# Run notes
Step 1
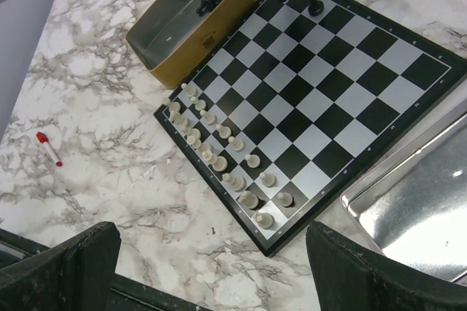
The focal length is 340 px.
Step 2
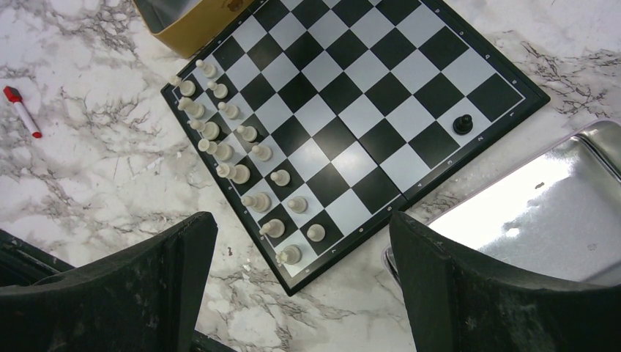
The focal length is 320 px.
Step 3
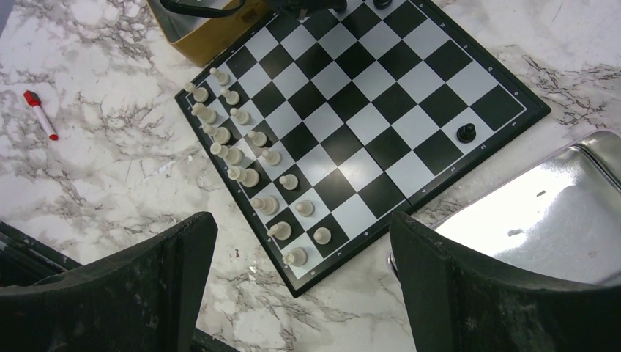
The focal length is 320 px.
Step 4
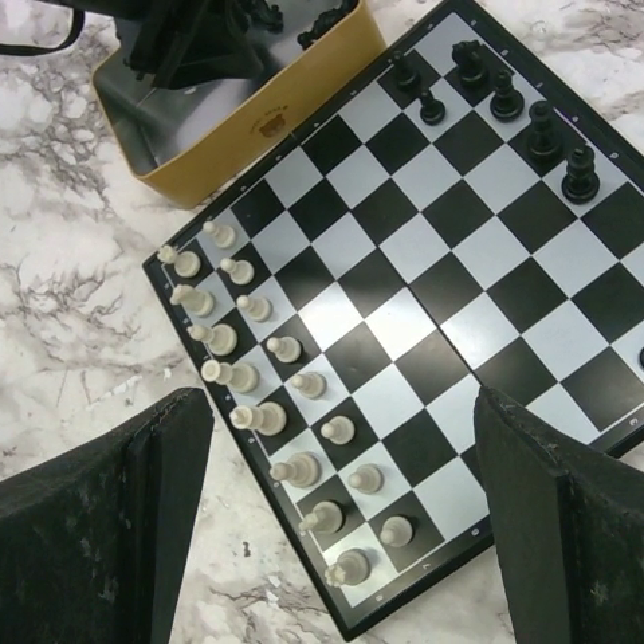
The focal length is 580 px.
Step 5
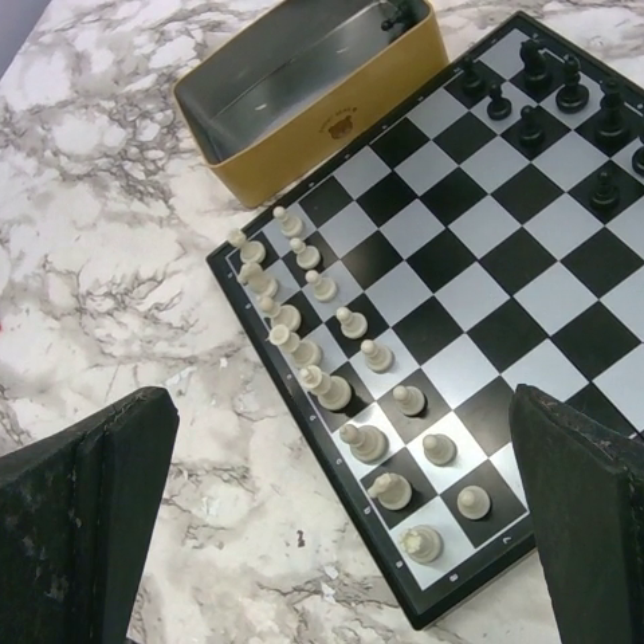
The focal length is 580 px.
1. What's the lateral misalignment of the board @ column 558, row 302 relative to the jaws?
Right 4.4 inches.
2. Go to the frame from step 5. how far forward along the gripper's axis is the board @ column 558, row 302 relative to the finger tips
5.1 inches.
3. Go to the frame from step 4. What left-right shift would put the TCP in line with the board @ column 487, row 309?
Right 3.0 inches.
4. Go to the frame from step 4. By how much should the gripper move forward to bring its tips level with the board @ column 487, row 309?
5.2 inches.
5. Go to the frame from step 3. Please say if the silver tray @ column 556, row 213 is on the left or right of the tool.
Right.
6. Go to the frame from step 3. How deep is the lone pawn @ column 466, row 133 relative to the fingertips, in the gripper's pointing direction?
4.9 inches.
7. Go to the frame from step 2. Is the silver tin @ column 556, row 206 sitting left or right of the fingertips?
Right.
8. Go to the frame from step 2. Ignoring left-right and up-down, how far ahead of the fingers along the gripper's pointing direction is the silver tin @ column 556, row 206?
2.6 inches.
